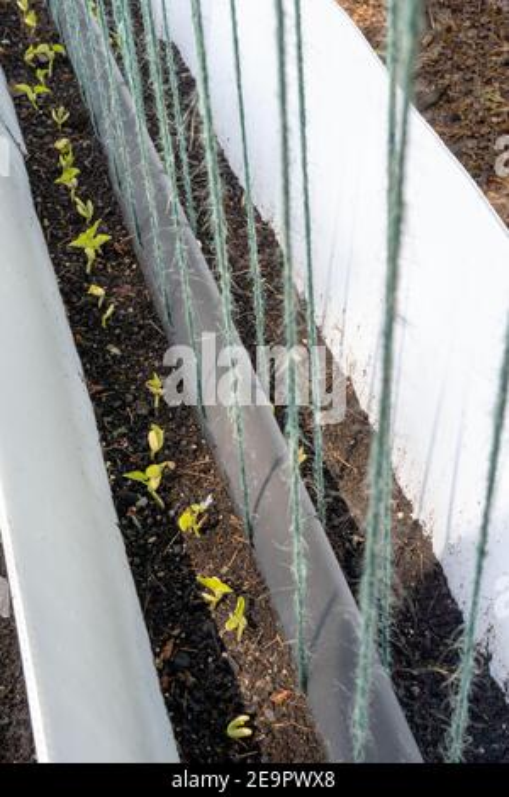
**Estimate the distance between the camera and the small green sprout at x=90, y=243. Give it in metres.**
1.3 m

